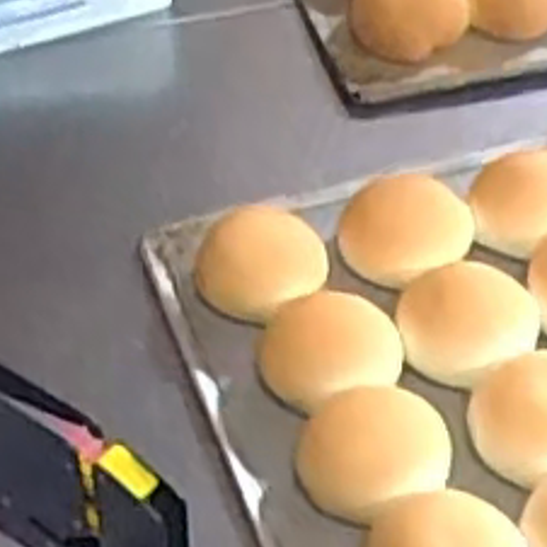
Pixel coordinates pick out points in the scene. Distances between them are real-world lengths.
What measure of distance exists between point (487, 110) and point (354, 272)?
0.683ft

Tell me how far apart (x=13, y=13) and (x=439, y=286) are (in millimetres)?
407

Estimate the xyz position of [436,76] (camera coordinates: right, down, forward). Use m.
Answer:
(0.119, -0.144, 1.011)

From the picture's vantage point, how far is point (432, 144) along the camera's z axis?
3.263 feet

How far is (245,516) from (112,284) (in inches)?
9.21

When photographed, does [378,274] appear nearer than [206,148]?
Yes

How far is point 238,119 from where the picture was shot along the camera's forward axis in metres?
1.01

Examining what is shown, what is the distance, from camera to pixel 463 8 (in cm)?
104.4

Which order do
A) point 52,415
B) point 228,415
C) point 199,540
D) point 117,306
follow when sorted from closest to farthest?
point 52,415 → point 199,540 → point 228,415 → point 117,306

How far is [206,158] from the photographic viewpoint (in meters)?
0.99

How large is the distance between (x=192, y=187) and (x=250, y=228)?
12.8cm

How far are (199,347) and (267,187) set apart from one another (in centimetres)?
17.2

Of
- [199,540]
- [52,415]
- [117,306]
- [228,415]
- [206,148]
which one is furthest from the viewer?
[206,148]

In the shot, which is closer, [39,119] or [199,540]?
[199,540]

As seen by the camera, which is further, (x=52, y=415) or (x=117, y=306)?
(x=117, y=306)

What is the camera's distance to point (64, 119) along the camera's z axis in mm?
1026

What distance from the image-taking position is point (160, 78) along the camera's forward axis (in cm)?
103.5

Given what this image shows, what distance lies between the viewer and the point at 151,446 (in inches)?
32.14

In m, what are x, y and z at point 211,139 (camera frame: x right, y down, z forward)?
(-0.045, -0.098, 1.002)

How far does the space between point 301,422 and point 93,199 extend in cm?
27.3

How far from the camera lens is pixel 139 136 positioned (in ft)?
3.31

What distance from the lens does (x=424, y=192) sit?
0.86 m

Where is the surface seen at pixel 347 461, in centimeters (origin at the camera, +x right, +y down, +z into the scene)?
(4.0, 10.2, 74.5)
